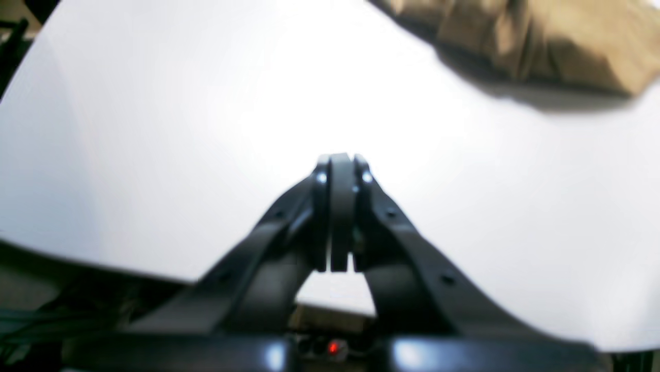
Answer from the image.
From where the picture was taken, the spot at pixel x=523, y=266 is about 20.3 cm away.
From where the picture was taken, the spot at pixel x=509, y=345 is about 4.1 cm away.
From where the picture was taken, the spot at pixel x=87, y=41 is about 26.6 cm away.
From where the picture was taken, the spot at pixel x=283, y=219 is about 8.3 cm away.
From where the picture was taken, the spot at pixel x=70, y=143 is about 22.8 cm away.
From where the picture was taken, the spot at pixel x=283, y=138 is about 23.3 cm away.
